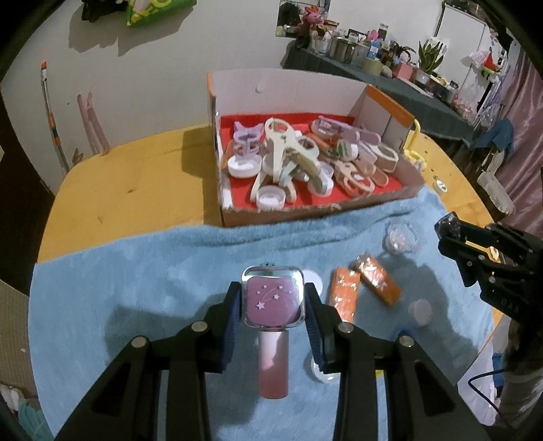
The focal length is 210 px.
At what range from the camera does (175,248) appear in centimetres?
19.4

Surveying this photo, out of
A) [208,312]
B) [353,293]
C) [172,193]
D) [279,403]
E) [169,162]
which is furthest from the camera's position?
[169,162]

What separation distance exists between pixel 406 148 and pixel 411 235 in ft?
0.885

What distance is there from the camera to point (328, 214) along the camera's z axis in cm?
22.1

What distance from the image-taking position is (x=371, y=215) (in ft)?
0.734

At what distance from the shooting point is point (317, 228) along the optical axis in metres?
0.218

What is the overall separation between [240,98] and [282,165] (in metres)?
0.158

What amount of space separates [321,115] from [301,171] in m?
0.174

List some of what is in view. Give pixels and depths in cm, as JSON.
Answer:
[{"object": "cardboard box", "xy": [305, 210], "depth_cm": 19.8}, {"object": "blue towel", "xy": [142, 271], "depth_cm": 17.9}, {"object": "pink bottle", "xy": [273, 360], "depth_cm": 9.7}, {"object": "wooden worktop", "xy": [112, 190], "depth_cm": 24.0}]

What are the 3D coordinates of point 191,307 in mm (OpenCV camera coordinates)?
(-73, 66, 172)

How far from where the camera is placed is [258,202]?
0.718 ft

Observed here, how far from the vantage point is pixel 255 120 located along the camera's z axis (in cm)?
30.6

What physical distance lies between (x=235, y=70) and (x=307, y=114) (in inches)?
5.98

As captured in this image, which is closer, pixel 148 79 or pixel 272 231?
pixel 272 231

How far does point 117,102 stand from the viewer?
0.728 meters

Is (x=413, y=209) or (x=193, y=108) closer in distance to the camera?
(x=413, y=209)

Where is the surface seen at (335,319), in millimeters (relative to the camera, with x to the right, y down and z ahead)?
(28, 37, 84)

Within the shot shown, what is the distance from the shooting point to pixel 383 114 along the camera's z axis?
10.56 inches
